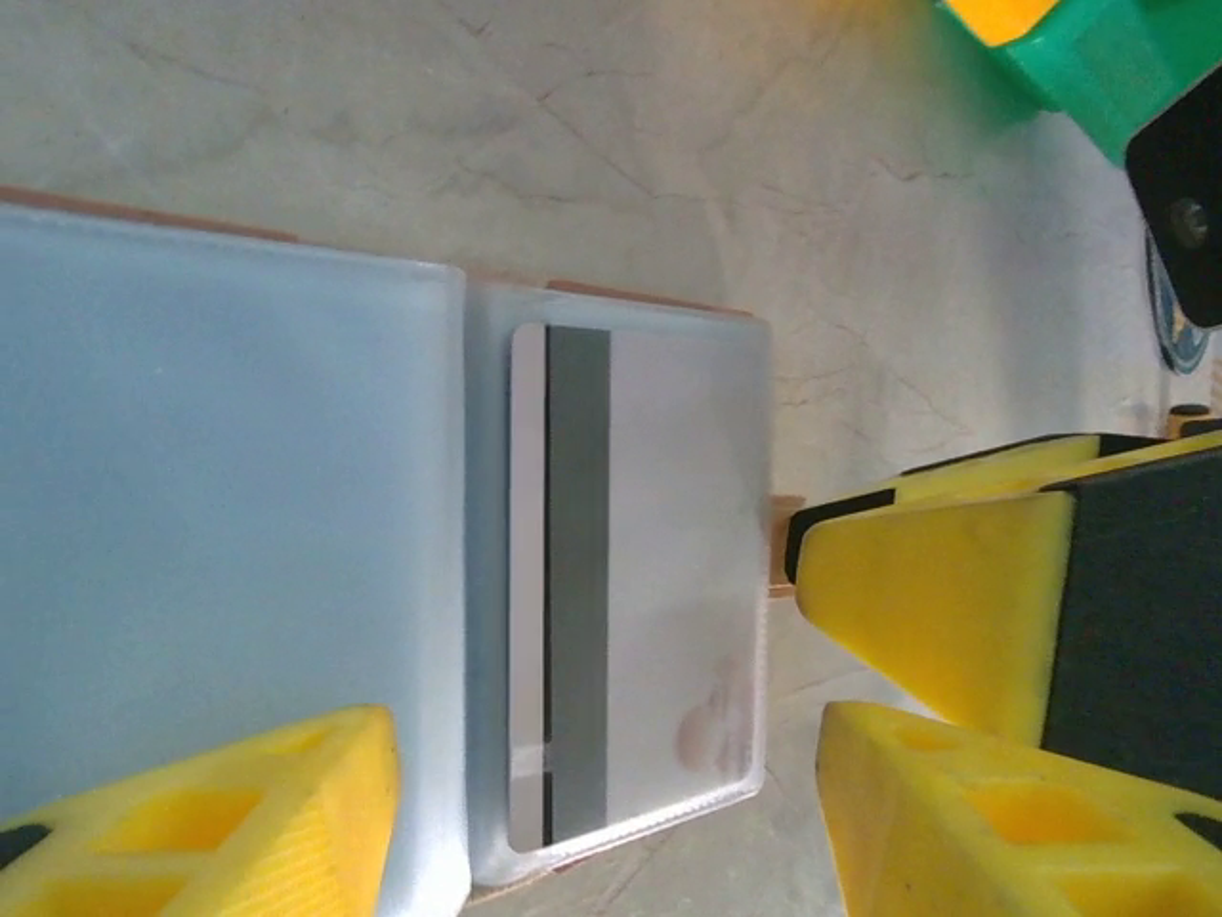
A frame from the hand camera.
[request] In the real world, how long is the sleeve @ (x=484, y=574)?
[reply] 97 mm
[request] depth from camera for the striped card @ (x=650, y=574)
[reply] 133 mm
